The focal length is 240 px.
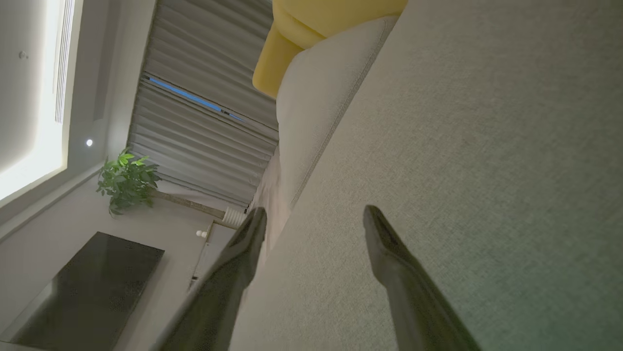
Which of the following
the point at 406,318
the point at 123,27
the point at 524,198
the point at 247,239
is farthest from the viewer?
the point at 123,27

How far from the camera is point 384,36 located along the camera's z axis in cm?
51.1

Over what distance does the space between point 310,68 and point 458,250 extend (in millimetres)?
1054

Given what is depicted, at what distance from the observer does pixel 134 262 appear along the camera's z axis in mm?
2494

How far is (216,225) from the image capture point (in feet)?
10.202

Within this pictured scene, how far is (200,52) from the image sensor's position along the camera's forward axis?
313.4cm

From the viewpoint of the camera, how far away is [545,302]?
10.0cm

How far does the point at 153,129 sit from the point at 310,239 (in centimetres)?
410.3

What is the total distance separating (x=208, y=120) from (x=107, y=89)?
128.6 centimetres

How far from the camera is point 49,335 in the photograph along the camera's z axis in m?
1.686

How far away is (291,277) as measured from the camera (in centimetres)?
32.7

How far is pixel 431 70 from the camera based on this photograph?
0.217 m

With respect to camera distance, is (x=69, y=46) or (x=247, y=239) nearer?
(x=247, y=239)

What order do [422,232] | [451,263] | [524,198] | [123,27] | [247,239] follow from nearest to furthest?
[247,239], [524,198], [451,263], [422,232], [123,27]

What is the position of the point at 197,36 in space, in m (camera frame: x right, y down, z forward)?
(-1.478, -2.051, 3.041)

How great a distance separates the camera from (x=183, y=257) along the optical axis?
2917 millimetres

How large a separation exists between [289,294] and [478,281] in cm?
23.6

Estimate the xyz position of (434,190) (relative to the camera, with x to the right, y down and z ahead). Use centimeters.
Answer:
(8.6, -0.3, 16.8)

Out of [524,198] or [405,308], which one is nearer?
[405,308]

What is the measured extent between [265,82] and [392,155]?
2728 mm

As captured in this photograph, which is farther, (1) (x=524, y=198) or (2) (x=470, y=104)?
(2) (x=470, y=104)

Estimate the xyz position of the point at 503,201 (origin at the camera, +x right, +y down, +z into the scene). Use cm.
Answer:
(10.4, 0.4, 12.7)

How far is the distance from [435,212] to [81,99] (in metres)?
3.895
